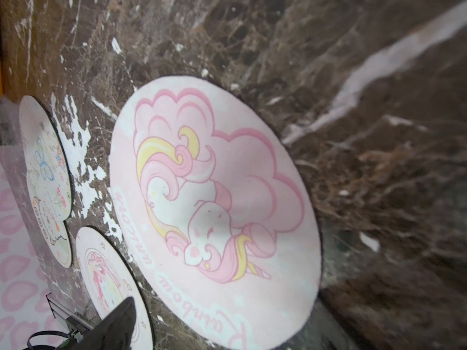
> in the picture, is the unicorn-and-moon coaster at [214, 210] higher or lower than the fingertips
Higher.
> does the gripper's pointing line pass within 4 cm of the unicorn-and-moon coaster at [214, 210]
Yes.
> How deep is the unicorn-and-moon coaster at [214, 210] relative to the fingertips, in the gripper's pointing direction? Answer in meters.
0.034
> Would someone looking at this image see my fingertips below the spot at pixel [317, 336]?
No.
